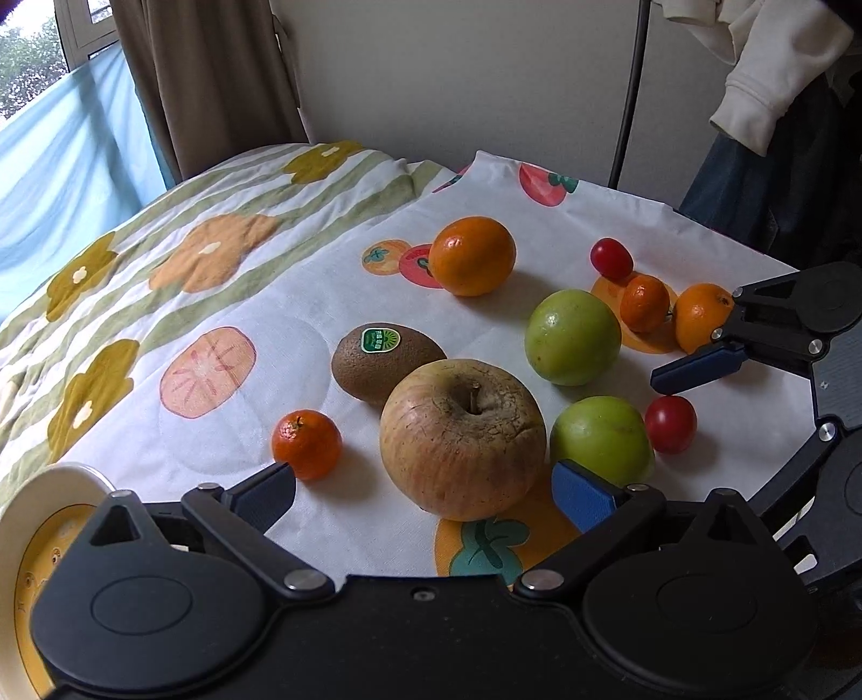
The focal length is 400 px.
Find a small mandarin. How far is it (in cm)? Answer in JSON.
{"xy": [306, 443], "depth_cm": 19.3}
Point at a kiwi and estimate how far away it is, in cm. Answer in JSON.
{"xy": [387, 362], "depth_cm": 20.9}
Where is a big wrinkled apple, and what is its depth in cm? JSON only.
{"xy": [462, 434], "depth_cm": 14.9}
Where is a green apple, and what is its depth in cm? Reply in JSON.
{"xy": [601, 440], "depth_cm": 15.6}
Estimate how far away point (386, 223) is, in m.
0.36
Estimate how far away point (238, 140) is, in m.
1.15
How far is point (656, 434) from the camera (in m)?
0.19
